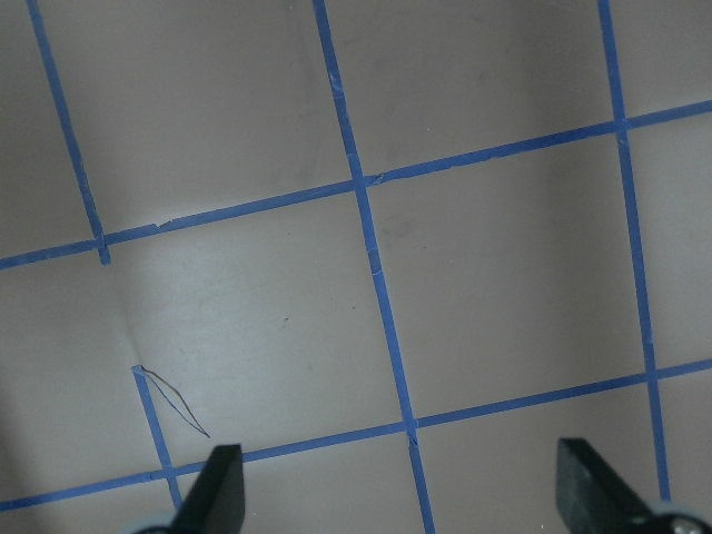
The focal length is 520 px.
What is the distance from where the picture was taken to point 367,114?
46.0 centimetres

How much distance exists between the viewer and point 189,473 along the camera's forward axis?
20.46 inches

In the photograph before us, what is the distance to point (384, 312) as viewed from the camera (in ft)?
1.61

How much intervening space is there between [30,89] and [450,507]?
1.840 ft

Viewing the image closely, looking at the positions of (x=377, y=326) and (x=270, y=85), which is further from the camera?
(x=377, y=326)

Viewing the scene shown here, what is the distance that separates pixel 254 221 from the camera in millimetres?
477

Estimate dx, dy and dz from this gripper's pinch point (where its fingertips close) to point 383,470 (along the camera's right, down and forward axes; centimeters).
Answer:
(1.3, 14.6, 35.8)

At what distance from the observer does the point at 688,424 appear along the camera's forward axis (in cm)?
50.8

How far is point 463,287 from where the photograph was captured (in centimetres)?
48.6

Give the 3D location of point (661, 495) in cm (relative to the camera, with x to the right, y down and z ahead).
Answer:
(30.7, 23.2, 52.1)

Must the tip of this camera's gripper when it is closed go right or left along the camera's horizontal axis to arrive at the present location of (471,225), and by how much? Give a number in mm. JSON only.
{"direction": "right", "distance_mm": 92}

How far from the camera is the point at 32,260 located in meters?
0.48

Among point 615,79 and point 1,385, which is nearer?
point 615,79

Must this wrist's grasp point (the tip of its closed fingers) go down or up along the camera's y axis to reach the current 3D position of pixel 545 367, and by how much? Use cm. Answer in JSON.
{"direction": "down", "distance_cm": 3.9}

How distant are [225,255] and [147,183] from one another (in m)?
0.10

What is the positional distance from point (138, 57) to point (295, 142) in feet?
0.51

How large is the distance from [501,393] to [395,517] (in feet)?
0.55

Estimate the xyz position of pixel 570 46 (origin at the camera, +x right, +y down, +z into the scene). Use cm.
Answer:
(18.4, -19.2, 44.9)

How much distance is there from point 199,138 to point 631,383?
468mm

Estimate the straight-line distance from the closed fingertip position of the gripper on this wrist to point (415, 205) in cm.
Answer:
33.6

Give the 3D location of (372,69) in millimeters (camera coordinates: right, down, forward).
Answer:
(12, -173, 454)

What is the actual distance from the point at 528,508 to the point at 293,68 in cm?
48.4

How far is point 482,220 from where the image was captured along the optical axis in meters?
0.47

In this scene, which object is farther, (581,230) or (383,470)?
(383,470)

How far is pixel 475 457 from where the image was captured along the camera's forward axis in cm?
51.5
